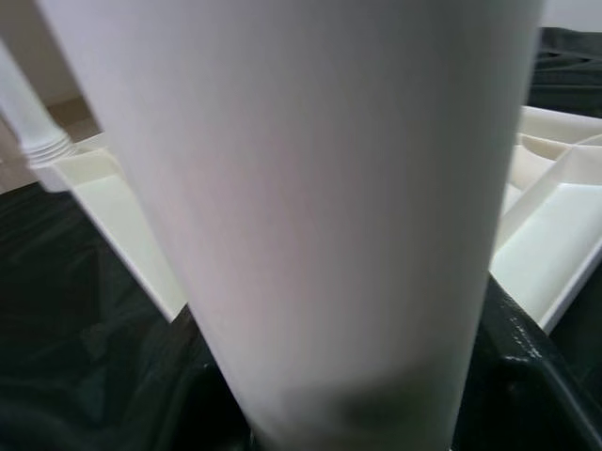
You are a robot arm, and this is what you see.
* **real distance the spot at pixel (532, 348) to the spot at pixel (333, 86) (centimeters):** 5
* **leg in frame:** 1
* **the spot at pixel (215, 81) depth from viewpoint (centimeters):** 4
